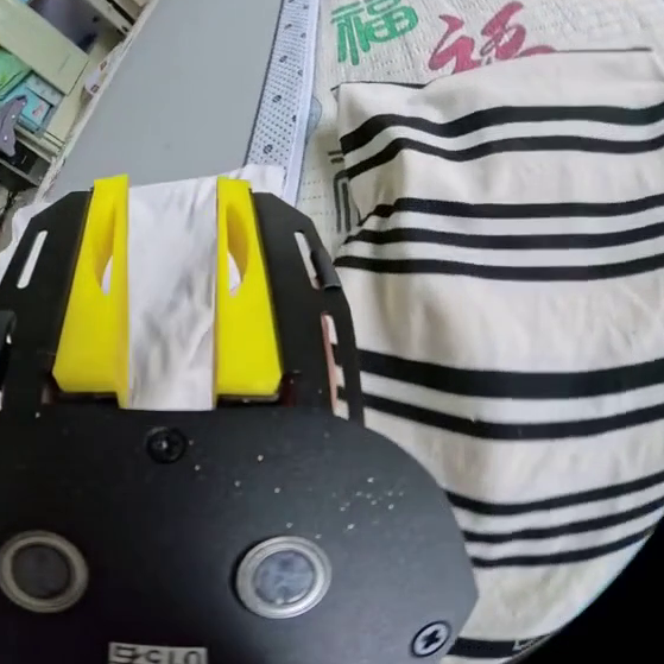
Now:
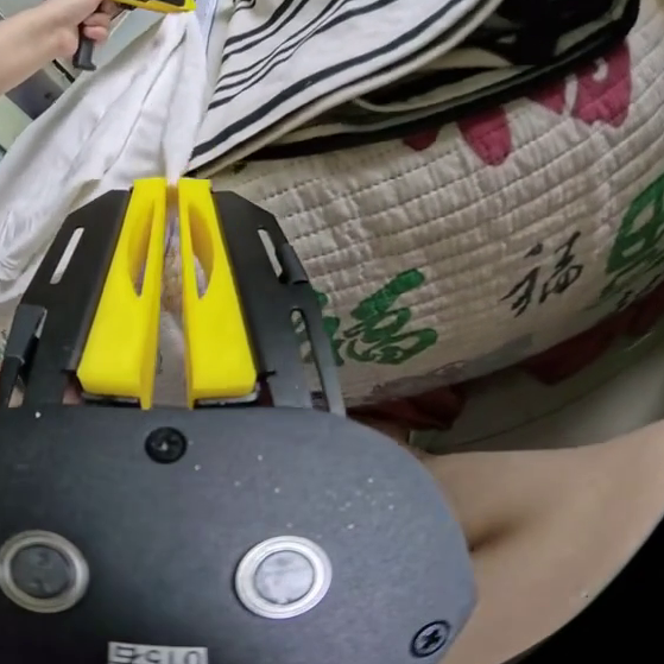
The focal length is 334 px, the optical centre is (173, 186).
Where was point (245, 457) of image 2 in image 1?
on the gripper
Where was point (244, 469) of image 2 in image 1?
on the gripper
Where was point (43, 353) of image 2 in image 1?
on the gripper
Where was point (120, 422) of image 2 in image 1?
on the gripper
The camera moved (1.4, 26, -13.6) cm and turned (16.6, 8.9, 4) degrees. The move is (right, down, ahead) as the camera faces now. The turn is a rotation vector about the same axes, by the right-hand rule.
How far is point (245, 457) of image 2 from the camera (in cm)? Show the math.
Same point in image 1: it moves with the camera, so can't triangulate
Depth: about 4.2 cm
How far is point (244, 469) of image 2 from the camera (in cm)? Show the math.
Same point in image 1: it moves with the camera, so can't triangulate
Depth: about 4.0 cm
